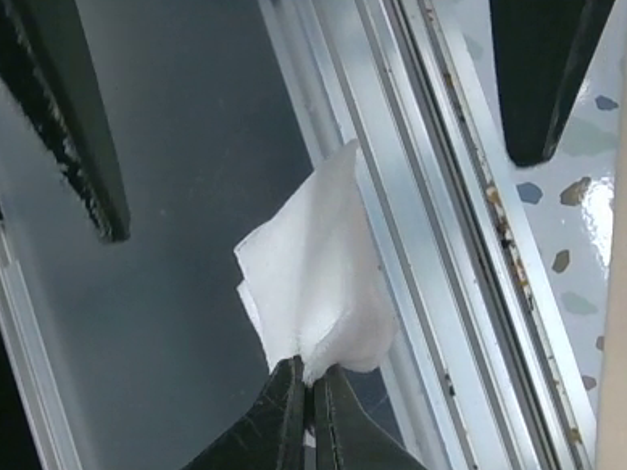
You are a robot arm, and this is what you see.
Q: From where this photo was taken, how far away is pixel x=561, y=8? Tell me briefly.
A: 10.7 centimeters, roughly.
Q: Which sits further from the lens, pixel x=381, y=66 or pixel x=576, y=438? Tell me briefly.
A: Pixel x=381, y=66 is deeper.
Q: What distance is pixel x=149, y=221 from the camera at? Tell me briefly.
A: Roughly 56.2 centimeters.
